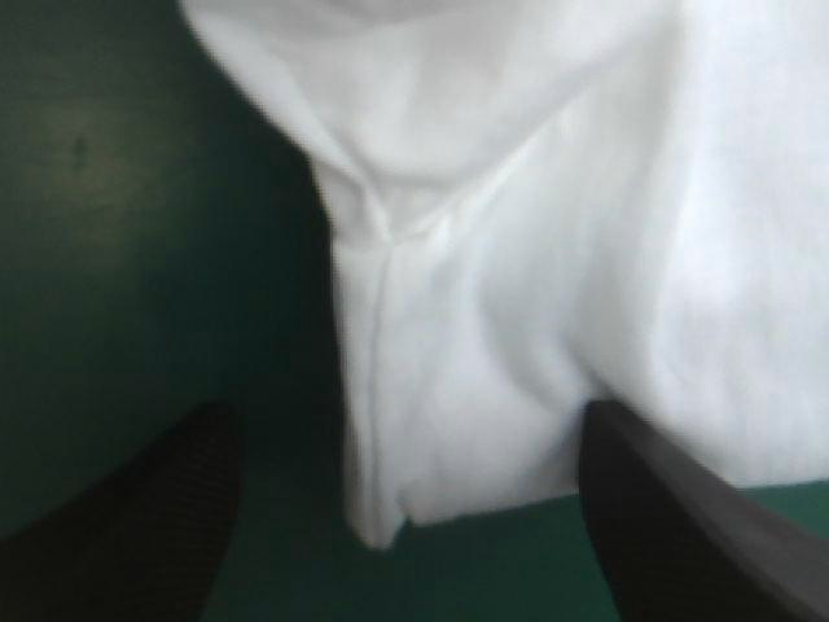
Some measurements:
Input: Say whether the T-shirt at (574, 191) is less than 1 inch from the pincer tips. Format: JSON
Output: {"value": false}
